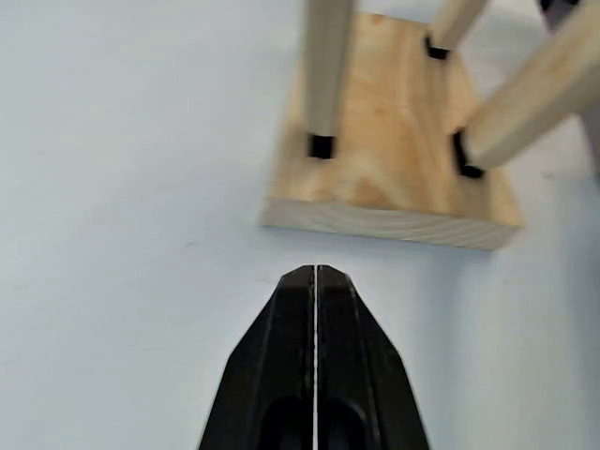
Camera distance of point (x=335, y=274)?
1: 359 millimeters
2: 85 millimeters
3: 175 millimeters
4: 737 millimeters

2

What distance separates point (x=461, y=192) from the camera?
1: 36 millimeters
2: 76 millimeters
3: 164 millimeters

3

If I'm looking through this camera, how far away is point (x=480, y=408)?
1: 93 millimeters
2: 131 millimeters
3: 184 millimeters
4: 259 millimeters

2

